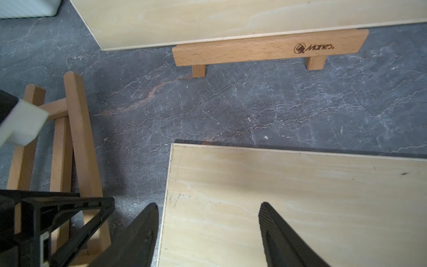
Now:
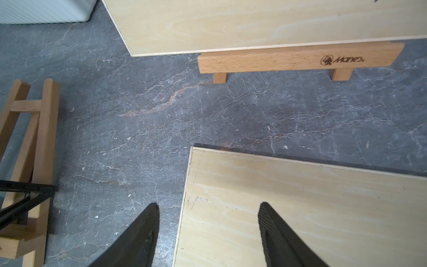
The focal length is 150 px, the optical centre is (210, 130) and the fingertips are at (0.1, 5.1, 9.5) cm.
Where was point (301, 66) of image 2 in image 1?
[275, 55]
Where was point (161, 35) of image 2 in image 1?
[132, 27]
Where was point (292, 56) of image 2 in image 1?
[266, 45]
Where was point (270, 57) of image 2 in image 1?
[245, 47]
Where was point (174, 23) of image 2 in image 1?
[145, 12]
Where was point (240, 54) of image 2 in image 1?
[215, 45]
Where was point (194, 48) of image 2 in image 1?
[169, 40]
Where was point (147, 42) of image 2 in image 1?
[118, 34]
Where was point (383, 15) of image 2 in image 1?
[349, 3]
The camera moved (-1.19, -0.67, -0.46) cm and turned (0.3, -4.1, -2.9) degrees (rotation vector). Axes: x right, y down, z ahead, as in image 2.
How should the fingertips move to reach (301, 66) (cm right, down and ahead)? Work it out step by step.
Same point in image 1: (275, 55)
Lens distortion: small
Without the rotation = (275, 55) rotated by (-0.3, 4.1, 2.9) degrees = (292, 57)
Parallax in x = 292 - 301 = -9 px, too small to triangulate
Depth by eye ≈ 16.9 cm
Right of the camera ≈ 10.3 cm
Down from the camera ≈ -6.7 cm
Offset = (right, down, depth) - fingertips = (10.3, -6.7, 16.9) - (0.1, 5.1, 9.5) = (10.2, -11.8, 7.4) cm
Between the fingers? no
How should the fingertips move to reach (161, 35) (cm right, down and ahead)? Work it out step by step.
Same point in image 1: (132, 27)
Lens distortion: small
Without the rotation = (132, 27) rotated by (-0.3, 4.1, 2.9) degrees = (150, 28)
Parallax in x = 150 - 161 = -11 px
Pixels from centre = 150 - 210 = -60 px
Depth = (focal length * move right - pixels from centre * move ahead) / parallax = (150 * (-1.19) - (-60) * (-0.46)) / (-11) = (-178.5 - 27.6) / (-11) = -206.1 / (-11) = 18.7 cm
Right of the camera ≈ -6.1 cm
Down from the camera ≈ -11.0 cm
Offset = (right, down, depth) - fingertips = (-6.1, -11.0, 18.7) - (0.1, 5.1, 9.5) = (-6.2, -16.1, 9.2) cm
Between the fingers? no
